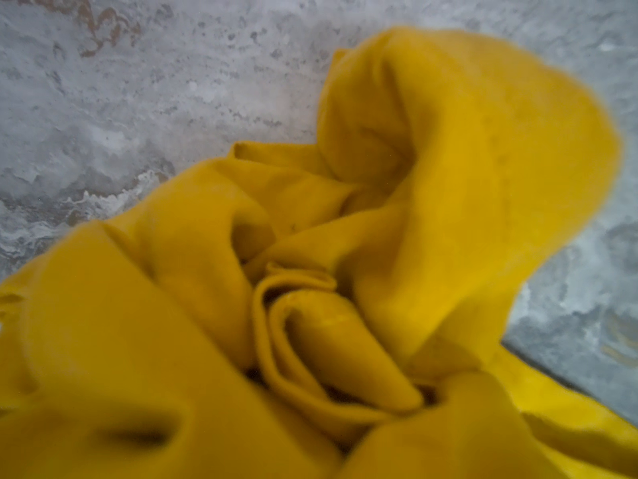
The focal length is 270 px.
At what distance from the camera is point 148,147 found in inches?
3.84

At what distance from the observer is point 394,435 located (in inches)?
2.28

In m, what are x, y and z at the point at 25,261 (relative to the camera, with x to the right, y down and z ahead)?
(-0.130, 0.009, 0.106)

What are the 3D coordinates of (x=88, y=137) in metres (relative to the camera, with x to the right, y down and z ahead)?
(-0.091, -0.038, 0.099)

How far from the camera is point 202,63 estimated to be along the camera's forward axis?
93 mm

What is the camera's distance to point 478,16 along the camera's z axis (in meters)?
0.087

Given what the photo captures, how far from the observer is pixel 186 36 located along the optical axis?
0.305ft

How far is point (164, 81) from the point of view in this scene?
0.311 ft

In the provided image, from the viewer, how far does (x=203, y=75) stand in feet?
0.307

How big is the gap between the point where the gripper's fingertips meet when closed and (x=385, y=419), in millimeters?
43

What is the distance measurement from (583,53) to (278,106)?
0.296 feet

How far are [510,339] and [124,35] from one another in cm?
16.9

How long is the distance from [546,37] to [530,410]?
104 millimetres

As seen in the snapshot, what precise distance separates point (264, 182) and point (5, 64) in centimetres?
12.0

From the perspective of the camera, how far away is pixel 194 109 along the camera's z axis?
95 mm

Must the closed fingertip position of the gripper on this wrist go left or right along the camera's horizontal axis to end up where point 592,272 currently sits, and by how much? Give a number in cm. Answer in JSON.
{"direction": "right", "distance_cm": 9.4}

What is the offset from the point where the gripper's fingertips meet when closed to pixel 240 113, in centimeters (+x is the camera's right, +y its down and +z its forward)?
(-1.8, -9.5, 0.2)

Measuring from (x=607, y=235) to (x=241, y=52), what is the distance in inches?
5.07

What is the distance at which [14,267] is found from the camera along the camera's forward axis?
0.107 m

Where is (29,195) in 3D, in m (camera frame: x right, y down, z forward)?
(-0.123, -0.018, 0.103)
